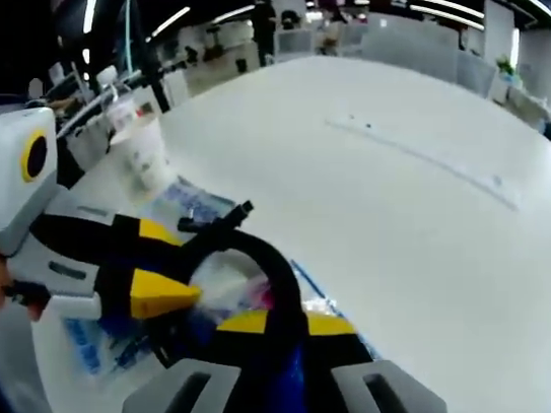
1. What is the distance between the camera and the long white strip at (423,150)?
A) 2.0in
B) 8.4in
C) 5.2in
D) 3.2in
B)
2. What is the distance between the camera and the point at (332,176)?
A) 1.0in
B) 4.0in
C) 2.0in
D) 8.1in
D)
3. What is the distance between the camera and the point at (252,312)?
A) 2.1in
B) 6.9in
C) 3.8in
D) 12.5in
C)
4. What is the distance between the camera and the point at (348,305)?
A) 4.8in
B) 2.8in
C) 8.2in
A)
5. What is the distance between the camera and the point at (451,316)?
A) 2.0in
B) 7.0in
C) 3.7in
D) 1.1in
C)
